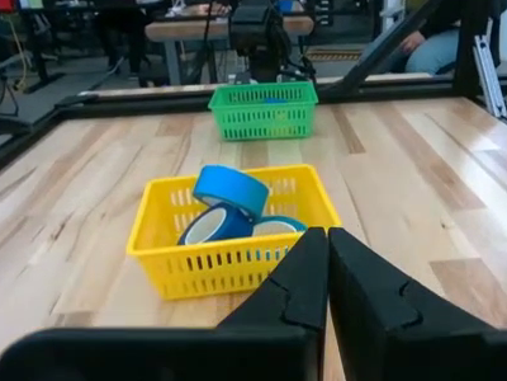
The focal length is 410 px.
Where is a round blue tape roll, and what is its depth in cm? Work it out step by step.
Pixel: (230, 187)
Endpoints: (198, 179), (265, 200)
Size in the image = √((265 − 198)² + (200 − 179)²) = 70 px
Real size ≈ 5.7 cm
Depth = focal length × real size / size in the image = 410 × 5.7 / 70 = 33.4 cm
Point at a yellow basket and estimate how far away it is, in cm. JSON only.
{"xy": [224, 266], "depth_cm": 29.6}
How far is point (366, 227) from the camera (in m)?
0.393
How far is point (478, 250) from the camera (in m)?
0.355
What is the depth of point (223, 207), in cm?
34.5
